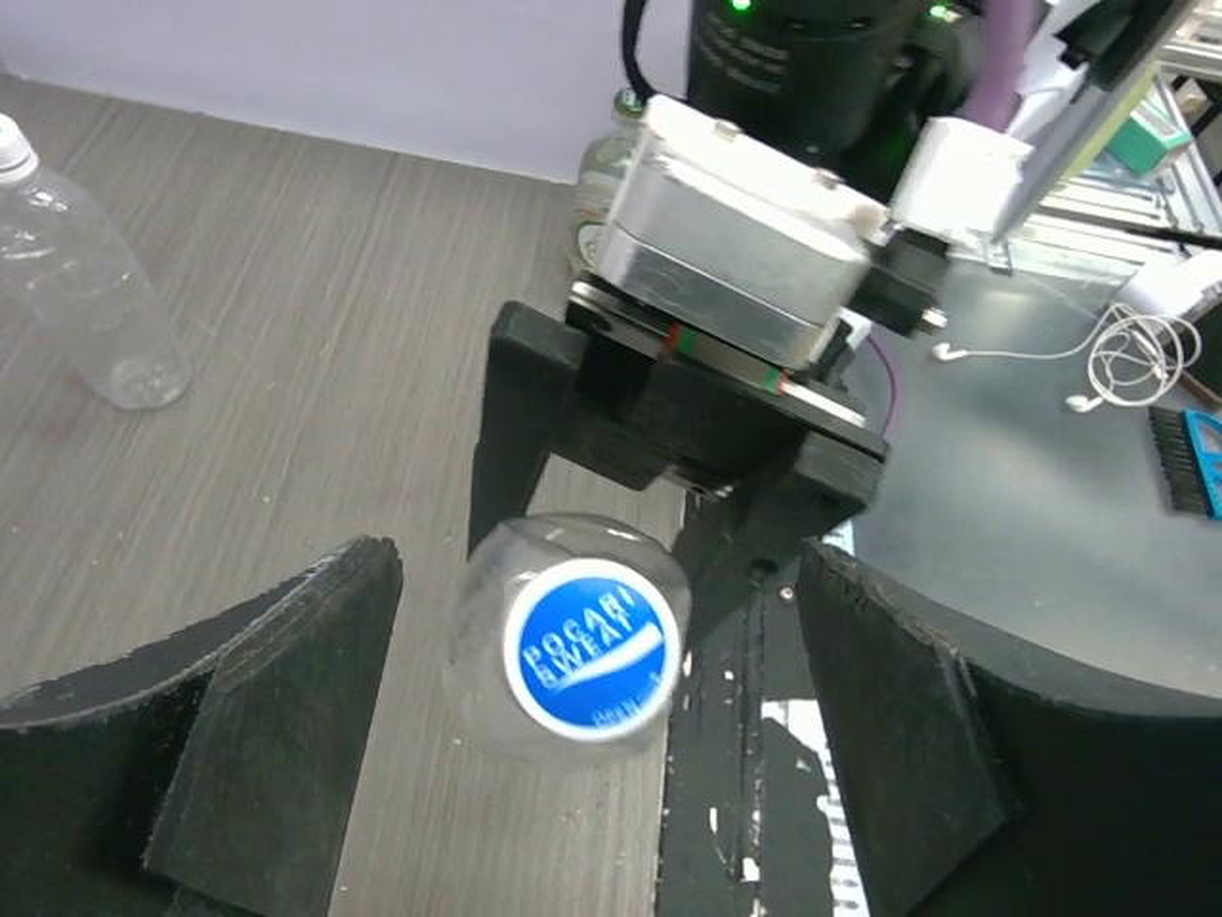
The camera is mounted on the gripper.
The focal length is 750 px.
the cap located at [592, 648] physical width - 3 centimeters
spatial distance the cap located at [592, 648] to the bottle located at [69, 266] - 45 centimeters
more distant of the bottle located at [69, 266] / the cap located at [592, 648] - the bottle
